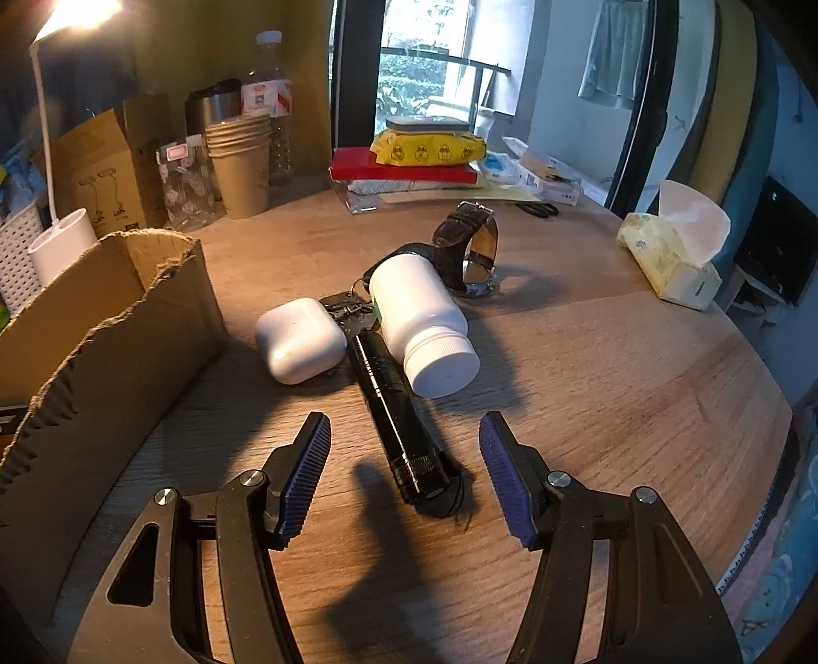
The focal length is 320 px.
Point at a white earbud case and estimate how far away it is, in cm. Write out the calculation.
Pixel: (299, 340)
Endpoints: (261, 357), (337, 323)
Span in the image = √((337 - 261)² + (357 - 323)²) = 83 px
Actual span ≈ 4.3 cm
Depth = focal length · actual span / span in the image = 320 · 4.3 / 83 = 16.6 cm
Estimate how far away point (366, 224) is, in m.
0.295
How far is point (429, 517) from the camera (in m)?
0.116
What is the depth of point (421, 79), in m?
1.703
